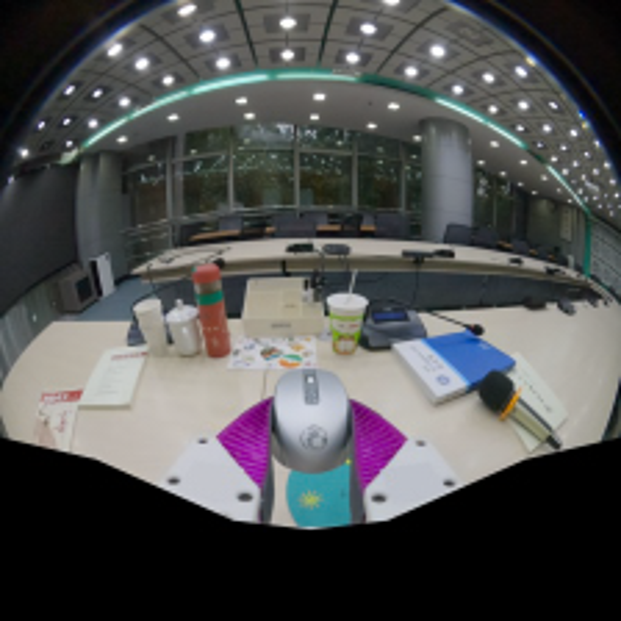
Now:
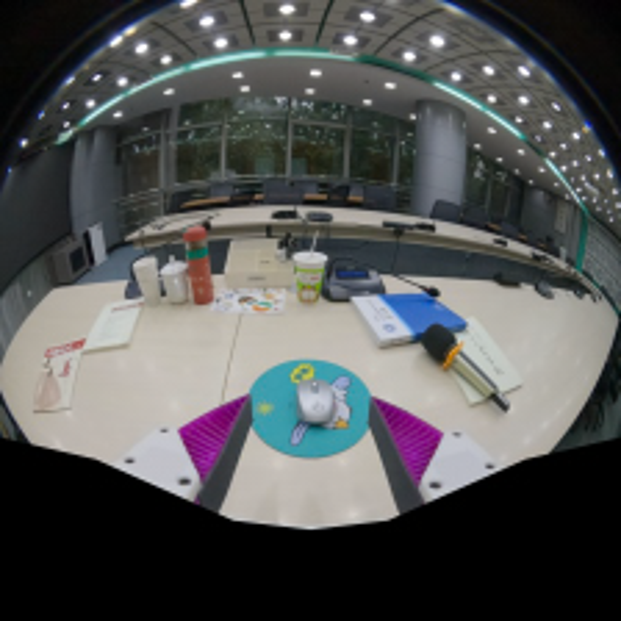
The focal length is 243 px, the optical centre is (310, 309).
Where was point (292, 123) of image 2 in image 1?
[298, 151]
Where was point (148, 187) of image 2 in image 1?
[156, 218]
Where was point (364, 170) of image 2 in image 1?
[371, 198]
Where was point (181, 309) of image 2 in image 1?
[193, 362]
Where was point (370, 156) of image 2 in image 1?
[375, 183]
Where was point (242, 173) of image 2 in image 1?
[250, 206]
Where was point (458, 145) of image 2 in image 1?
[464, 163]
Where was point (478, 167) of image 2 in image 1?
[481, 184]
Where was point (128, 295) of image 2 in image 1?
[131, 341]
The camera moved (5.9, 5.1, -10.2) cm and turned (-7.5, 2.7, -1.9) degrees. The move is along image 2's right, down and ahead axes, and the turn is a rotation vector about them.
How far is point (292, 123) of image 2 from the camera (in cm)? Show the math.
Match in image 1: (298, 151)
Lens distortion: too large to triangulate
Depth ≈ 402.8 cm
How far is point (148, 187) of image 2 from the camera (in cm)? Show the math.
Match in image 1: (156, 218)
Lens distortion: too large to triangulate
Depth ≈ 380.8 cm
